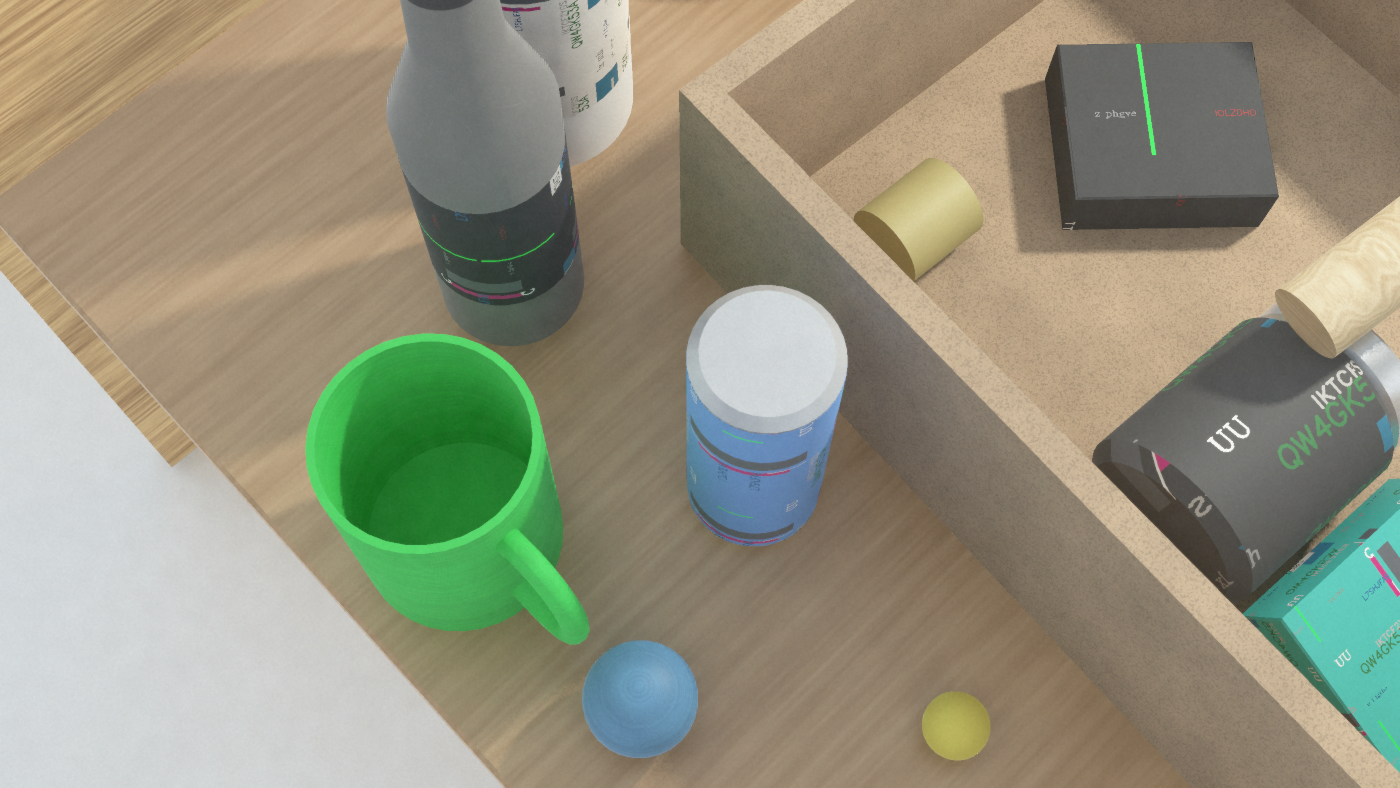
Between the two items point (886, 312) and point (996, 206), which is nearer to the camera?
point (886, 312)

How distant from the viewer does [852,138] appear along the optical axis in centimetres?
71.1

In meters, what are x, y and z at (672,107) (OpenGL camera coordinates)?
(-0.012, 0.126, -0.727)

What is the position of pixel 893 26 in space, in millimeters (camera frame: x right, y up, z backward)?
(76, 145, -649)

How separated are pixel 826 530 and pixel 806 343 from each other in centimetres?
13.7

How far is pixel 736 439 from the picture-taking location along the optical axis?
1.776 ft

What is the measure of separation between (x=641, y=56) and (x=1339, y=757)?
1.362ft

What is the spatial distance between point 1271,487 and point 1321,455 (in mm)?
24

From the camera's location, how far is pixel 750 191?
0.597 m

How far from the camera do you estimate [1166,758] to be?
0.620m

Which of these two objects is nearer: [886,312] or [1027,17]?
[886,312]

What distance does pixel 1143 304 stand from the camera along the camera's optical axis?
2.261ft

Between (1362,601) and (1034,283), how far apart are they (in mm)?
184

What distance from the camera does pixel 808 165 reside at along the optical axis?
70.0 centimetres

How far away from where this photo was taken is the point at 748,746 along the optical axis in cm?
62.2

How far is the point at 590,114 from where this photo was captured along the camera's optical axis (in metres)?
0.686

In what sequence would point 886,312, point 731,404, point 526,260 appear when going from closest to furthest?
point 731,404 → point 886,312 → point 526,260
